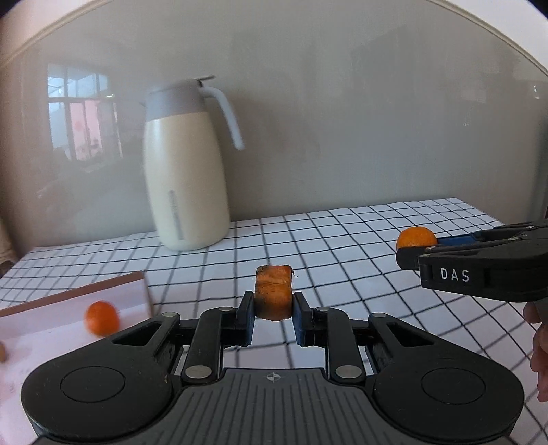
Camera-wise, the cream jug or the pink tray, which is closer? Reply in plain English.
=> The pink tray.
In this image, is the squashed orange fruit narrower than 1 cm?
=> no
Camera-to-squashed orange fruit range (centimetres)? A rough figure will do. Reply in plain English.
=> It's 14 cm away.
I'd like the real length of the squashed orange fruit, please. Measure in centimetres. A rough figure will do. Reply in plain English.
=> My estimate is 3 cm.
